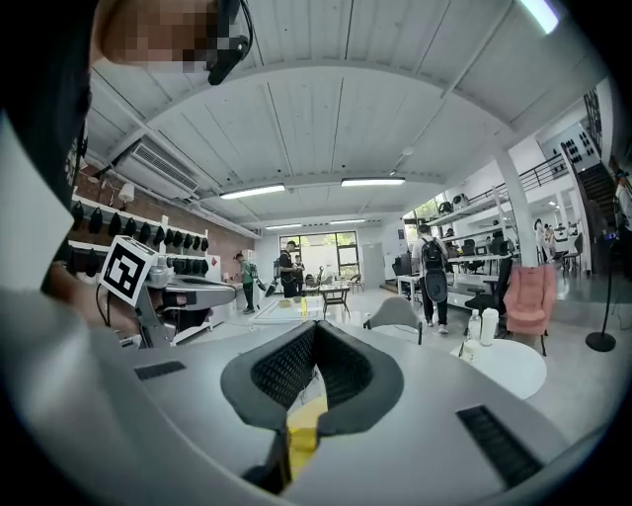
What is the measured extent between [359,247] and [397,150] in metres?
3.462

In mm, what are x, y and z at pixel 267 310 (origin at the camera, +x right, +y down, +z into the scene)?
(-472, 588, 1311)

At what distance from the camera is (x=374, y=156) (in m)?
2.221

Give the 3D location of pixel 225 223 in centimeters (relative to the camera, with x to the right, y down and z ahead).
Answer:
(-258.8, -68.9, 383.0)

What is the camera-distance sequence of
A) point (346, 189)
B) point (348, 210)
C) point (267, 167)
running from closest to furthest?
1. point (267, 167)
2. point (346, 189)
3. point (348, 210)

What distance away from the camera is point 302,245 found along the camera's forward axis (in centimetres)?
502.6

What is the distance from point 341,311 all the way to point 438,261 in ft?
7.949

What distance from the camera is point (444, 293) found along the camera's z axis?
184.2cm

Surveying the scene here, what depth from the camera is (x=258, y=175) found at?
257.0cm

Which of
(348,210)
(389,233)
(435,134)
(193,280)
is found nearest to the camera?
(193,280)

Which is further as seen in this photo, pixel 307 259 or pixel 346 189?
pixel 307 259

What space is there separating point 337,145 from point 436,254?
224.2 cm

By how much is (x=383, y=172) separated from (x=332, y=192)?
1258 mm

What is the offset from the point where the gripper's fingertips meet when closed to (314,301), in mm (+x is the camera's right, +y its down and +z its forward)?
(-24, 532, 1474)

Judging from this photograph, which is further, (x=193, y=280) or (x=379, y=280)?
(x=379, y=280)

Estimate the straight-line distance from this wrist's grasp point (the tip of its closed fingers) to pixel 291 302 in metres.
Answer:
1.560

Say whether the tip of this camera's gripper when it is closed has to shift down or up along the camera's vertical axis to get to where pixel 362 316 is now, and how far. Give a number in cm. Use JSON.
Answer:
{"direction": "down", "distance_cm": 142.0}

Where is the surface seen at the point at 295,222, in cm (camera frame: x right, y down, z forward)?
(-71.2, -83.9, 487.6)

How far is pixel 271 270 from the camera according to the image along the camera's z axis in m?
5.094

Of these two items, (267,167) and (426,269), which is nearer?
(426,269)

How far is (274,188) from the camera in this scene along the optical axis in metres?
2.390

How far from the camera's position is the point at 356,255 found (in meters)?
5.063

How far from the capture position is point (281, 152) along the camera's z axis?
2043 millimetres

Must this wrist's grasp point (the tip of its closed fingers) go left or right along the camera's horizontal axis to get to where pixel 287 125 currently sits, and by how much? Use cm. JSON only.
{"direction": "left", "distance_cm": 35.9}

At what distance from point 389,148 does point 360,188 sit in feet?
4.427

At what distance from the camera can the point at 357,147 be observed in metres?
2.020

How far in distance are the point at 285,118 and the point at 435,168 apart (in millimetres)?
2955
